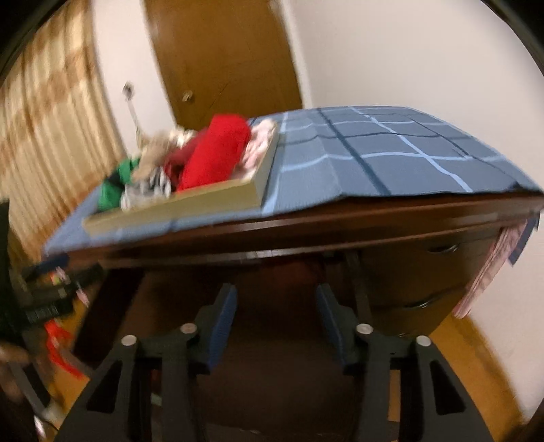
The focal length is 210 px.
Input: I'd like the distance from the camera to point (223, 394). Use inches.
Output: 7.1 inches
Input: I'd like the distance from the camera to point (262, 93). Use inches.
Output: 47.8 inches
Input: I'd like the distance from the camera to point (227, 377). Use inches.
Output: 7.7 inches
Input: I'd like the distance from the camera to point (280, 140). Use inches.
Output: 12.6 inches
Input: I'd like the distance from the camera to point (192, 123). Use inches.
Output: 47.8 inches
Input: I'd like the distance from the camera to point (165, 341). Use inches.
Output: 2.6 inches
